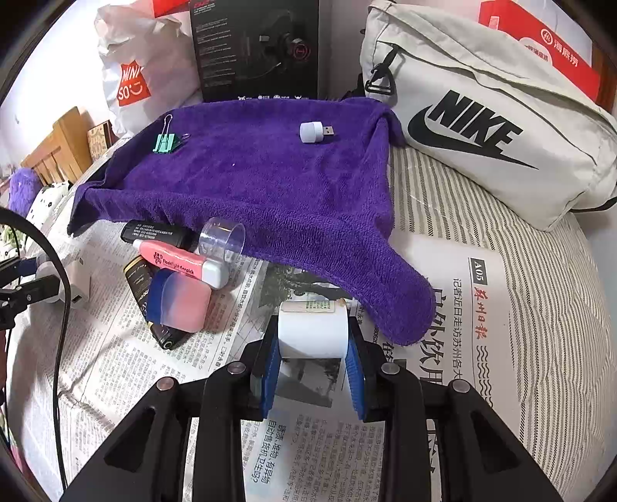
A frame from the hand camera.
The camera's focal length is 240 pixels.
Input: Is the pink tube lost if only the right half of the frame is kept?
Output: Yes
Input: To switch this shot from landscape to portrait, suppose you rotate it a quarter turn to the left, counterclockwise. Would the black lighter then sit above or below the small white bottle at 312,334?
Output: Below
Input: Consider two statements: the small white bottle at 312,334 is to the right of the pink tube, and the small white bottle at 312,334 is to the left of the pink tube. Which statement fails, the second claim or the first claim?
Output: The second claim
